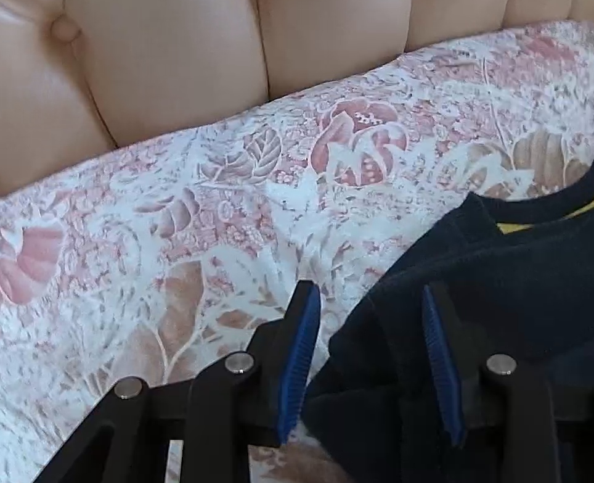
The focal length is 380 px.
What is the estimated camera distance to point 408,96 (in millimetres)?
252

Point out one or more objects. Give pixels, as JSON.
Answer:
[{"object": "floral bedspread", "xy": [151, 233]}]

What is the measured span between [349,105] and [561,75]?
0.212 metres

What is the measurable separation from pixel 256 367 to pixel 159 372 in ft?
0.355

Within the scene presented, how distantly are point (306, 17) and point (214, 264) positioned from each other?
17.7 cm

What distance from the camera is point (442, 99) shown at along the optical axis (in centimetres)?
24.7

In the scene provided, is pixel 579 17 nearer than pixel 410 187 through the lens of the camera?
No

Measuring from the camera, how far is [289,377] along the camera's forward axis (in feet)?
0.283

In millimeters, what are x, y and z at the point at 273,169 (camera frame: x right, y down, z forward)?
(-15, -44, 230)

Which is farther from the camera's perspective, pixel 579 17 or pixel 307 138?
pixel 579 17

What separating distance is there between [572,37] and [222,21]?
0.401 meters

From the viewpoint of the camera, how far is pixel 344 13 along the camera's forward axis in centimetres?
24.5

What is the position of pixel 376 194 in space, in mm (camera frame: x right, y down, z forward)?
(46, -27, 215)

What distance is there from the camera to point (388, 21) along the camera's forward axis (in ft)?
0.879

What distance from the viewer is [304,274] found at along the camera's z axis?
0.647 ft

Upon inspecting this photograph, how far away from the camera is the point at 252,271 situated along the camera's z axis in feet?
0.652

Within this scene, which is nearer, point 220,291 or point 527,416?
point 527,416

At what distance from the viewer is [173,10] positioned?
6.96 inches
